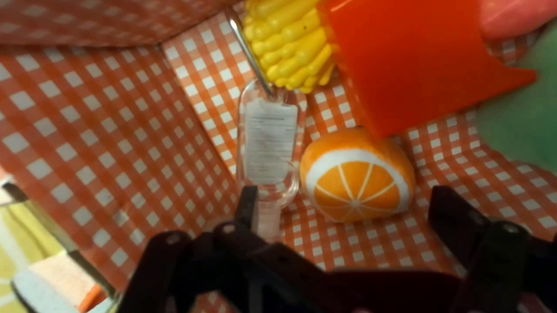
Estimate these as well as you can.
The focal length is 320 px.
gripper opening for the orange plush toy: 60 mm
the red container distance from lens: 128 mm
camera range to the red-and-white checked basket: 128 mm
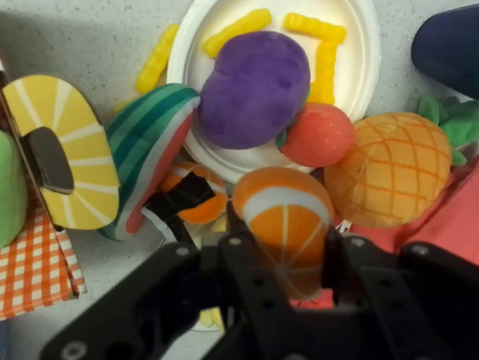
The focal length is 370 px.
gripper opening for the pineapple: 72 mm
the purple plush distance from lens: 231 mm
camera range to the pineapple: 262 mm
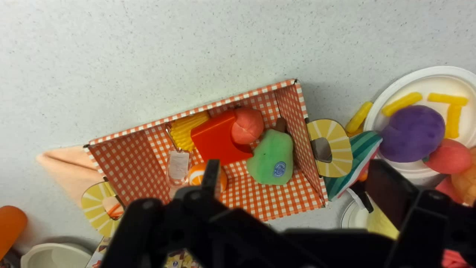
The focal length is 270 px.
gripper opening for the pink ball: 46 mm
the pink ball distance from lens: 365 mm
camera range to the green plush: 382 mm
